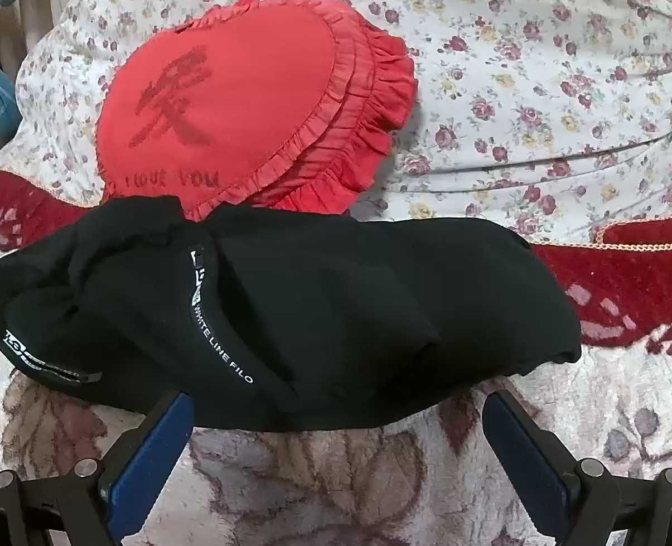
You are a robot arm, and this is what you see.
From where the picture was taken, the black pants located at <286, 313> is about 21.2 centimetres away.
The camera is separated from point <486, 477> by 14.6 centimetres.
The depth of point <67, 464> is 14.9 centimetres.
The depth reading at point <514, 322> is 17.2 centimetres.
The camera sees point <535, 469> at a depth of 6.8 centimetres.
